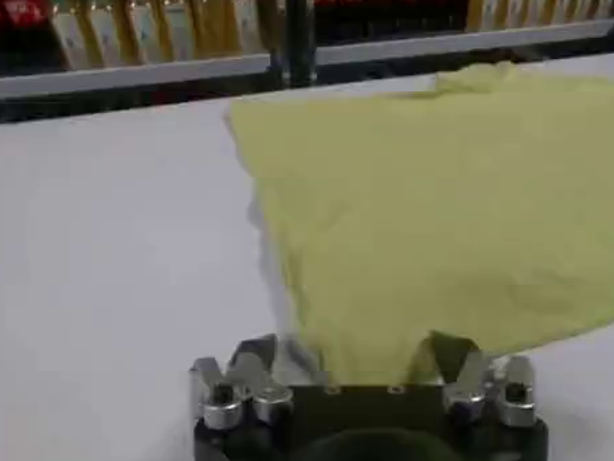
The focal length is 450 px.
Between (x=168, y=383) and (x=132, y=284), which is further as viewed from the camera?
(x=132, y=284)

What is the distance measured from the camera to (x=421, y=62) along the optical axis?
1.35m

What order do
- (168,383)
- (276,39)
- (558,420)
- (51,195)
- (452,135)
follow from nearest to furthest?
(558,420) < (168,383) < (51,195) < (452,135) < (276,39)

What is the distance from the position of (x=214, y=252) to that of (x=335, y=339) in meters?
0.12

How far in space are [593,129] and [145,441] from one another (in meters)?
0.49

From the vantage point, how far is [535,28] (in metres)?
1.16

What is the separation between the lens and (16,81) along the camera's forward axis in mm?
937

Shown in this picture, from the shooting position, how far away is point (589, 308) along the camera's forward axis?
0.24m

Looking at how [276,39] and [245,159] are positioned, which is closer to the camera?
[245,159]

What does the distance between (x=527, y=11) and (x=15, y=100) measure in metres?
1.34

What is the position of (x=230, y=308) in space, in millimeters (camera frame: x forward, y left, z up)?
(257, 44, -45)

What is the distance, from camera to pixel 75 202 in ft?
1.21

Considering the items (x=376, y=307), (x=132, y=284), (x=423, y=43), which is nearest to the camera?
(x=376, y=307)

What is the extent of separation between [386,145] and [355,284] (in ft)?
0.67

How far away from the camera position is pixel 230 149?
443mm

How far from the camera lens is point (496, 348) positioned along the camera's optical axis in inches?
8.65

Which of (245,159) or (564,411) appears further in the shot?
(245,159)

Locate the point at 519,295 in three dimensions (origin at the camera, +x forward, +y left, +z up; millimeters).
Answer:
(250, -123, -37)

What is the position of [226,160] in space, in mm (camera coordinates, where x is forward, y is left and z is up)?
(423, 75, 66)

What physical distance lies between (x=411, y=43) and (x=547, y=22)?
42.1 cm

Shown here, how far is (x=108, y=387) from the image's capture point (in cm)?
21.6

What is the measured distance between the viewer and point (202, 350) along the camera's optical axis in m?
0.23

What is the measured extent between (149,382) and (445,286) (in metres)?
0.17
